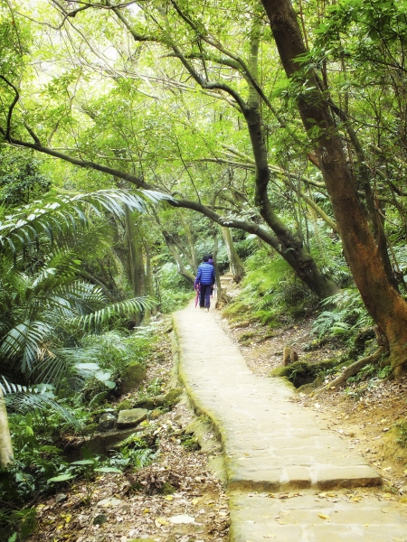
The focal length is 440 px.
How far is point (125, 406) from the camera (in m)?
6.848
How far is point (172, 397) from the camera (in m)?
6.660
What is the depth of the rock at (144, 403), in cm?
673.8
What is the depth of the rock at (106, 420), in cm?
612.5
